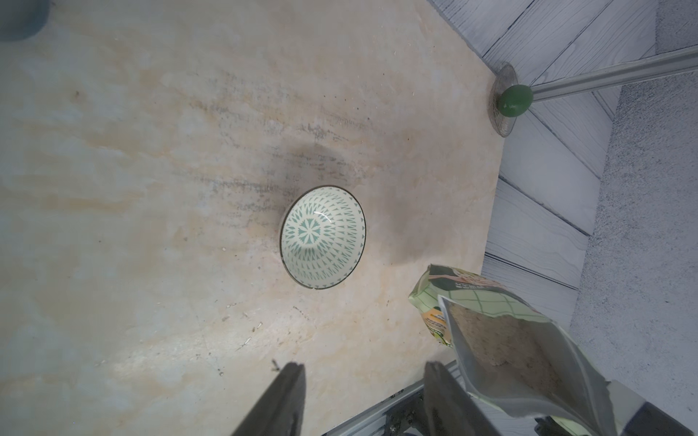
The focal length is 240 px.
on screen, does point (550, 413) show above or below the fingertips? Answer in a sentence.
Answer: Point (550, 413) appears below the fingertips in the photo.
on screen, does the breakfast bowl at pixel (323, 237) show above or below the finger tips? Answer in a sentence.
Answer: The breakfast bowl at pixel (323, 237) appears above the finger tips in the frame.
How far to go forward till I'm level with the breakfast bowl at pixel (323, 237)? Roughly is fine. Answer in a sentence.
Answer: To be level with the breakfast bowl at pixel (323, 237), the gripper must still advance 23 centimeters.
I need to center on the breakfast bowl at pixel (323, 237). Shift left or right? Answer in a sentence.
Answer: The breakfast bowl at pixel (323, 237) lies to the gripper's left.
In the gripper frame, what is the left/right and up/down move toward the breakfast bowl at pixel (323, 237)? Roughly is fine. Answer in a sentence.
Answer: The sideways and vertical offset from the gripper's axis to the breakfast bowl at pixel (323, 237) is 4 centimeters to the left and 7 centimeters down.
